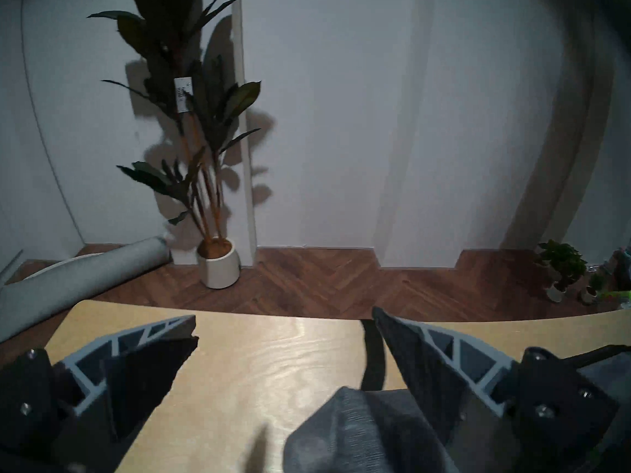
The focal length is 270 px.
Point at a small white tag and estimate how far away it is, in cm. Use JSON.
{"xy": [182, 84], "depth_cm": 92.4}
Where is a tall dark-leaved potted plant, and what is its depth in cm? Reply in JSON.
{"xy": [161, 33], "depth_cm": 76.7}
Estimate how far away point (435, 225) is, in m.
1.46
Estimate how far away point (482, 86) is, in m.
1.03
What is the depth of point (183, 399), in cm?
30.7
